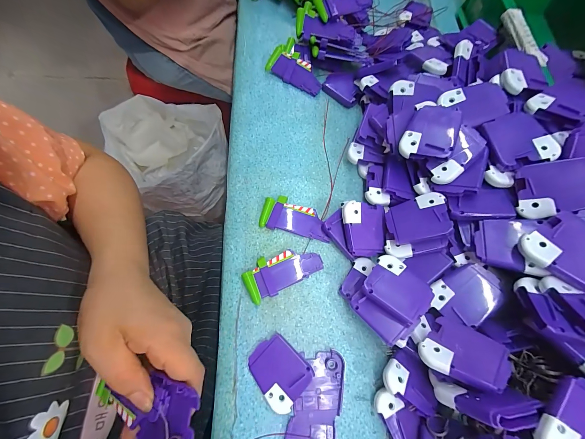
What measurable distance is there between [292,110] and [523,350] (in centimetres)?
37.3

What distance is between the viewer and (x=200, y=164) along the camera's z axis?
28.05 inches

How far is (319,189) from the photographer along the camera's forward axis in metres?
0.341

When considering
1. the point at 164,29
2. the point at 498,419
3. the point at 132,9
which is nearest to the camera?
the point at 498,419

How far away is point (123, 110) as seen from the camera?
76.4cm

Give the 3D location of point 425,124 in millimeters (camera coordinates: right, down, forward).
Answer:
(143, -103, 280)

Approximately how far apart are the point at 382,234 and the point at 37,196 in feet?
1.114

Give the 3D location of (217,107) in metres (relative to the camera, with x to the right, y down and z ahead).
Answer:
(-0.223, -0.330, 0.768)

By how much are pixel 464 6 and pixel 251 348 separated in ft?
2.026

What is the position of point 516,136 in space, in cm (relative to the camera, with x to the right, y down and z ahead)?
(22.9, -8.5, 26.5)

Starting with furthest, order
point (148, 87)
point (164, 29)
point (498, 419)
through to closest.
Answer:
point (148, 87) → point (164, 29) → point (498, 419)

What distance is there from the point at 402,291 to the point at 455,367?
0.072m

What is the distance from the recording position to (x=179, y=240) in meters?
0.394

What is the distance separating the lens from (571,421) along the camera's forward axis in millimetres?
174

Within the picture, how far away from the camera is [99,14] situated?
23.96 inches

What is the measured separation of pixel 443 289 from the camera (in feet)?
0.864

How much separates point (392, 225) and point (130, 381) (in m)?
0.273

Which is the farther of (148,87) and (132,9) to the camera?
(148,87)

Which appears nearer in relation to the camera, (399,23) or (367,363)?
(367,363)

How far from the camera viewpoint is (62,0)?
4.042ft

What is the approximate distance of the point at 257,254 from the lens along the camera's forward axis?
311mm

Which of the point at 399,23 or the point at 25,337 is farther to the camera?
the point at 399,23

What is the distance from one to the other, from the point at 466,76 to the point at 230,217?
1.157 ft
